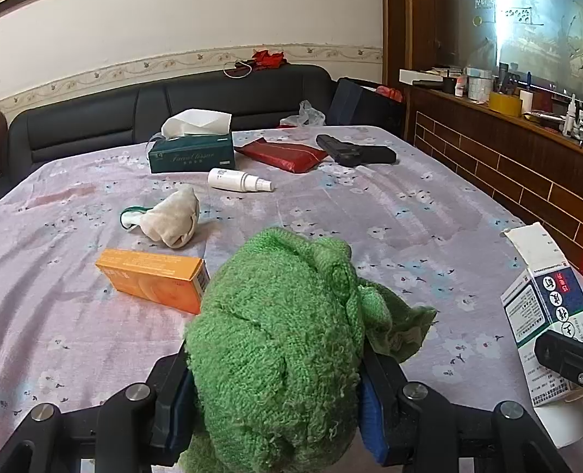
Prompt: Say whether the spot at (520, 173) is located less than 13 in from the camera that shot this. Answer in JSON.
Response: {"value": false}

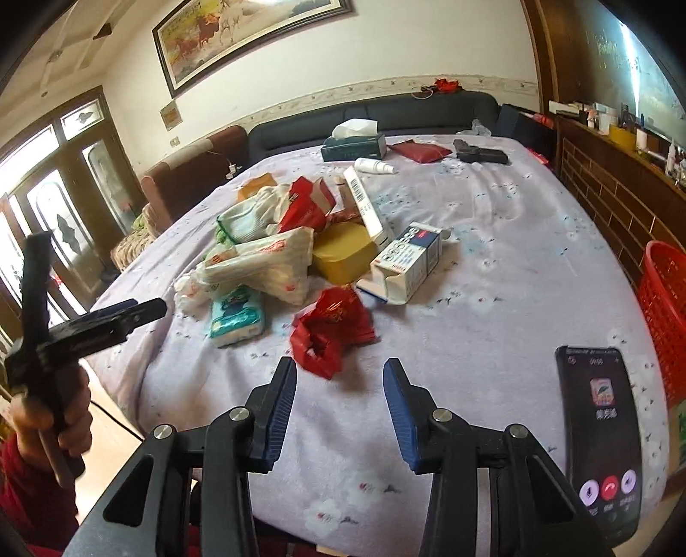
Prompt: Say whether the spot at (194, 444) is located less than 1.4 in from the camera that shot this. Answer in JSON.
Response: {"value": false}

